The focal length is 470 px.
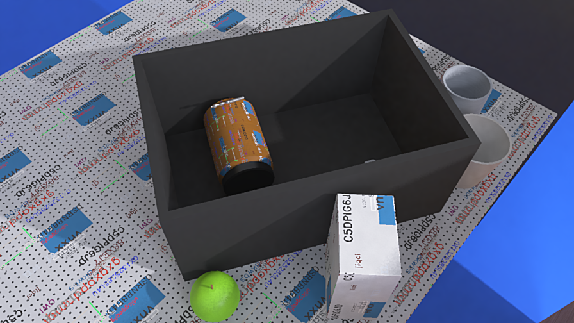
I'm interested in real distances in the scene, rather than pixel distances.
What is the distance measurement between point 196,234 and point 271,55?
0.30 m

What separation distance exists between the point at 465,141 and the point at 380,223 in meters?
0.15

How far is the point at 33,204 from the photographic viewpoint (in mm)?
690

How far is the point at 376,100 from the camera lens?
80.7cm

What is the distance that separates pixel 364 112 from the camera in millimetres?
802

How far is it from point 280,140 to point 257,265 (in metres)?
0.22

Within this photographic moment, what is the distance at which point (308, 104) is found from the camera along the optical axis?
80.5cm

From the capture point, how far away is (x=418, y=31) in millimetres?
1113

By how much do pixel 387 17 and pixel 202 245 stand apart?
1.386ft

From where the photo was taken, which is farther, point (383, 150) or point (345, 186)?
point (383, 150)

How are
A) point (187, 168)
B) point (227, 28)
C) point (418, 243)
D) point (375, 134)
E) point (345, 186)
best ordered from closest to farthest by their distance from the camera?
point (345, 186), point (418, 243), point (187, 168), point (375, 134), point (227, 28)

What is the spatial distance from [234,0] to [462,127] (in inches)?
23.34

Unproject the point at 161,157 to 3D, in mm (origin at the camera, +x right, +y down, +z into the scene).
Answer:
(-154, -4, 574)

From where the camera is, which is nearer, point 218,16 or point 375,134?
point 375,134

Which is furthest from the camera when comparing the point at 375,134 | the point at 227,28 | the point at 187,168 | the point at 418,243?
the point at 227,28

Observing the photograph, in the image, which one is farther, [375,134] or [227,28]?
[227,28]

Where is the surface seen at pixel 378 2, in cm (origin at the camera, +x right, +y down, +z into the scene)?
(22.1, -38.6, 114.2)

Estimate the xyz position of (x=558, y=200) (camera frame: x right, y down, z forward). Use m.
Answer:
(0.850, 0.121, 1.474)

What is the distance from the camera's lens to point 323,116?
31.28 inches

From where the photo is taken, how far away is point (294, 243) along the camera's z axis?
0.63 m

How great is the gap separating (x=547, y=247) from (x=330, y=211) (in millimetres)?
1080

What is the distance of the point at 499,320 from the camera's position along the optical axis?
49.41 inches

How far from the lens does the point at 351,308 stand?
570mm
